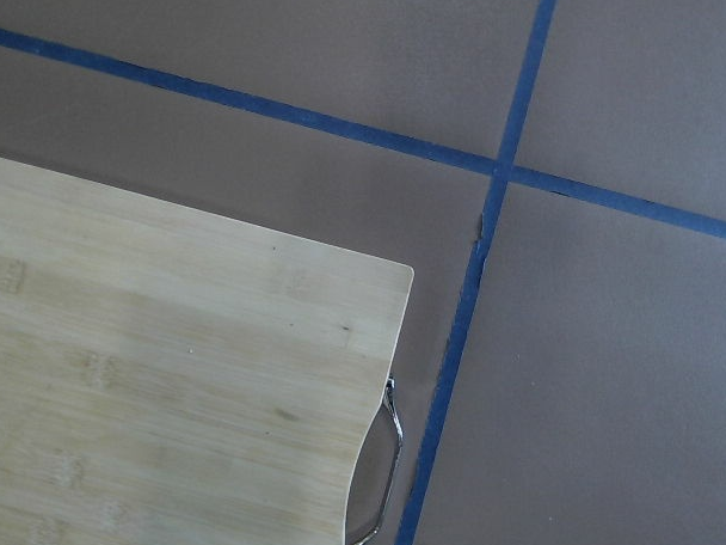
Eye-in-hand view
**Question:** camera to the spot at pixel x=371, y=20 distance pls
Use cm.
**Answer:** 33.7 centimetres

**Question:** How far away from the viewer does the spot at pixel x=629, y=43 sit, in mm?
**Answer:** 336 millimetres

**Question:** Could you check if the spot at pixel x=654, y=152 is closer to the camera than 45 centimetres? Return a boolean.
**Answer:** true

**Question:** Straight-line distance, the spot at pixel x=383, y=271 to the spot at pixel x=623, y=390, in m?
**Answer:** 0.160 metres

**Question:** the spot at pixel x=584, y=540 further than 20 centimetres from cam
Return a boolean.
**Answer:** true

